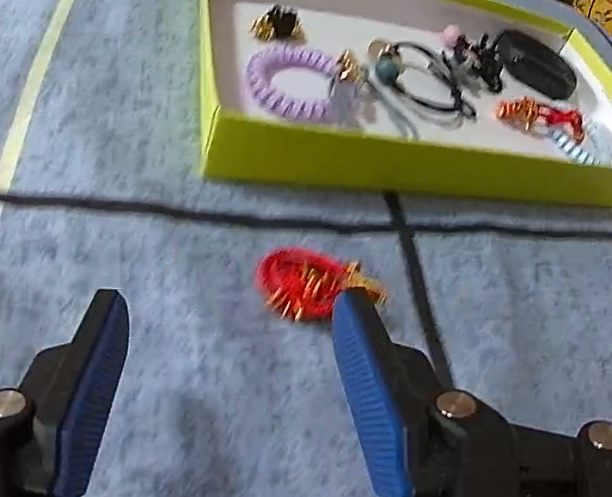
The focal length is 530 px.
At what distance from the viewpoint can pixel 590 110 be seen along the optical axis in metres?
0.331

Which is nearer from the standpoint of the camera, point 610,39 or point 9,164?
point 9,164

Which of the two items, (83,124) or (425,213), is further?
(425,213)

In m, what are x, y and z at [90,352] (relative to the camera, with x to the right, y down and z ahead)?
(-0.039, 0.020, 0.090)

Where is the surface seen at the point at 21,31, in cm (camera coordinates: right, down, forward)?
(-13.8, -10.4, 21.6)

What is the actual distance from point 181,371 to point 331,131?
97mm

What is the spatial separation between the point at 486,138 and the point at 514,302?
101mm

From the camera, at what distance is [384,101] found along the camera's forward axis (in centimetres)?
25.9

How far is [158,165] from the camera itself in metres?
0.196

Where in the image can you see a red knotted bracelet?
(312,275)

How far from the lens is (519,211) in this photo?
0.243 meters

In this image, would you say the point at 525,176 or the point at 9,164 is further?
the point at 525,176

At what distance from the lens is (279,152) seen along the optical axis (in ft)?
0.632

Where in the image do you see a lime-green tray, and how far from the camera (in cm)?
(407,166), 20.9 cm

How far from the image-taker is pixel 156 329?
0.160 meters

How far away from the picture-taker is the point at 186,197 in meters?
0.192

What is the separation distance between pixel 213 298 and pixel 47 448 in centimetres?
10.5

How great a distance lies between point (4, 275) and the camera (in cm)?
15.1

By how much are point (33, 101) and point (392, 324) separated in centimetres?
16.9
